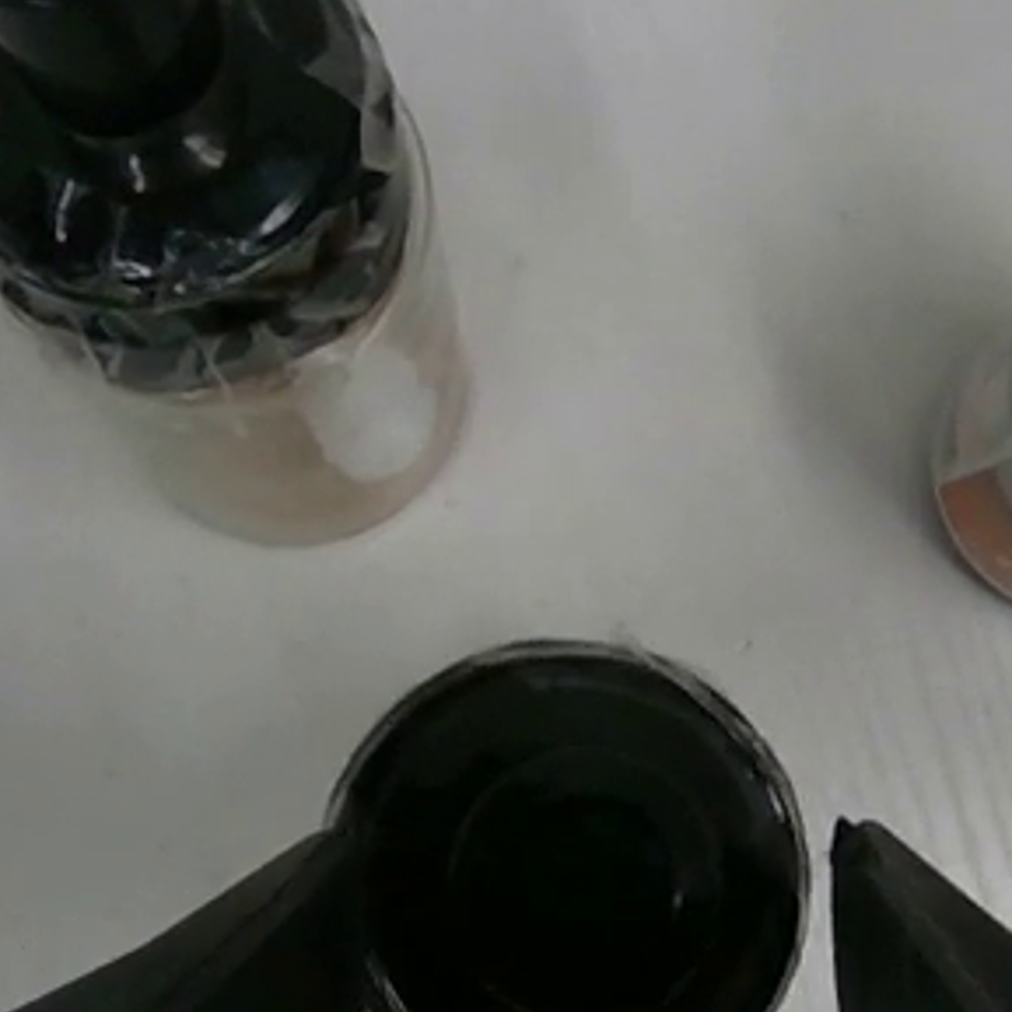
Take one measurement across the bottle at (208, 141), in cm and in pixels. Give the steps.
Actual size ~ 5.7 cm
Edges: (11, 310), (360, 12)
Size in the image = sqrt((360 - 11)**2 + (310 - 12)**2) = 459 px
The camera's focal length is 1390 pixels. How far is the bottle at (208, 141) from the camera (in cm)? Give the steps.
Depth = focal length * actual size / size in the image = 1390 * 5.7 / 459 = 17.3 cm
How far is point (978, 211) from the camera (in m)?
0.289
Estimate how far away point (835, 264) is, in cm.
28.5
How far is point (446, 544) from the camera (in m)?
0.270
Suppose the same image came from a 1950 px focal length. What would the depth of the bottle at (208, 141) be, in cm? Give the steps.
Depth = focal length * actual size / size in the image = 1950 * 5.7 / 459 = 24.2 cm
